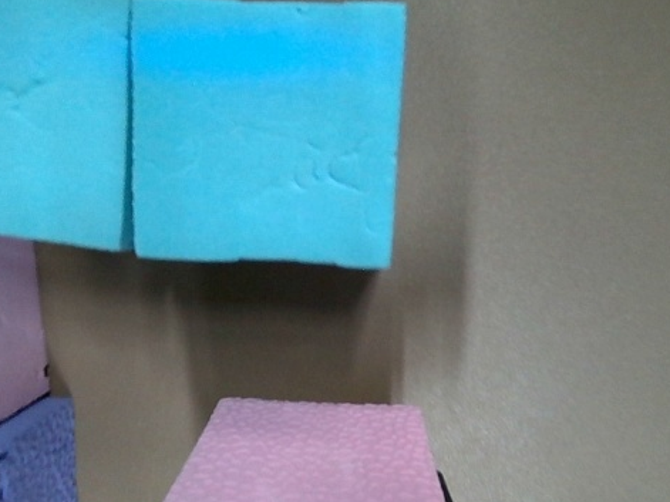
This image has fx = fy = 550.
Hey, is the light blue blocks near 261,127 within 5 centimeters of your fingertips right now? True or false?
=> False
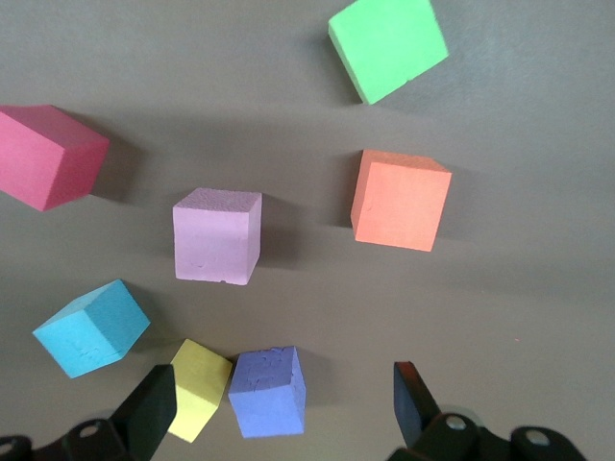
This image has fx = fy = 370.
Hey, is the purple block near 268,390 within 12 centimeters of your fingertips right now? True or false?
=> False
